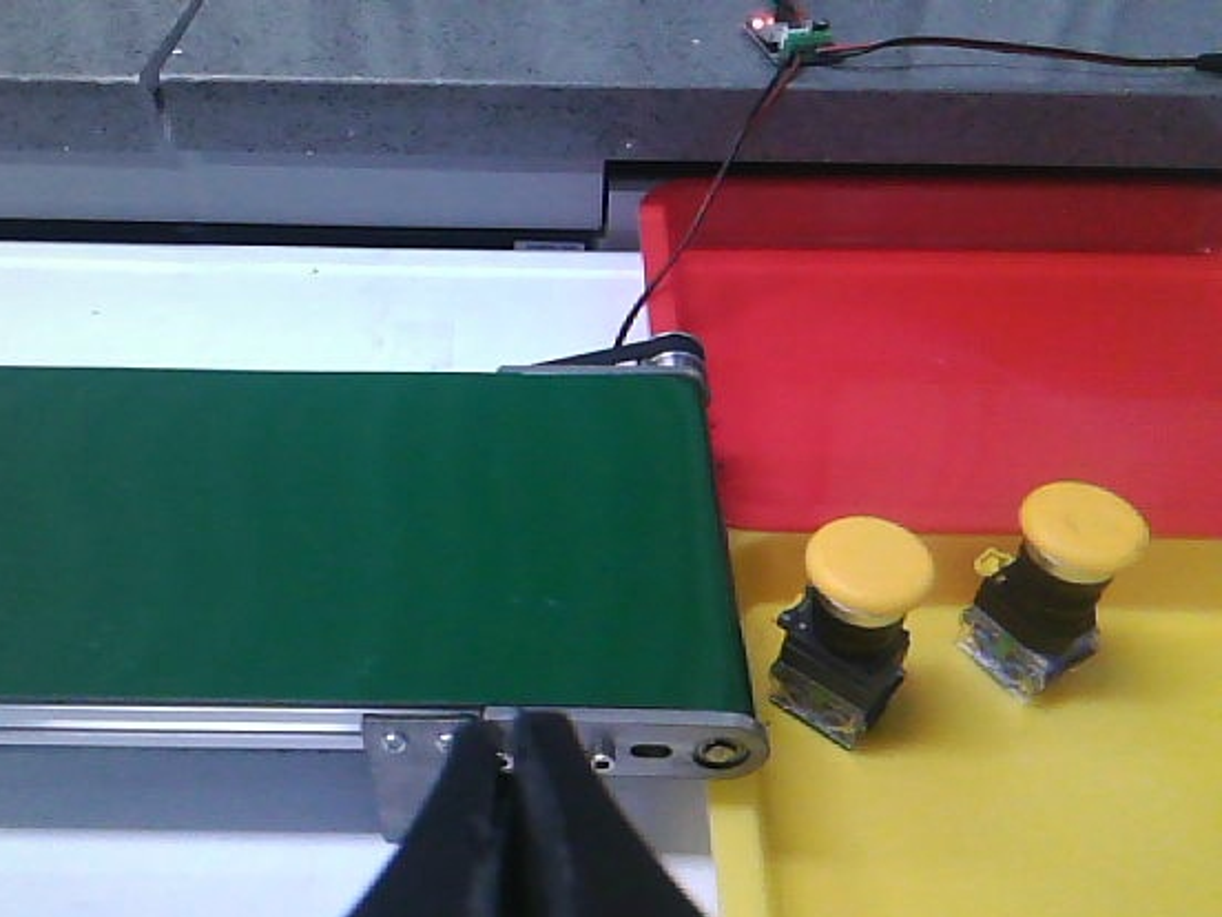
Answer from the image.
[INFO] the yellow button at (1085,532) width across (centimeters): 3.5
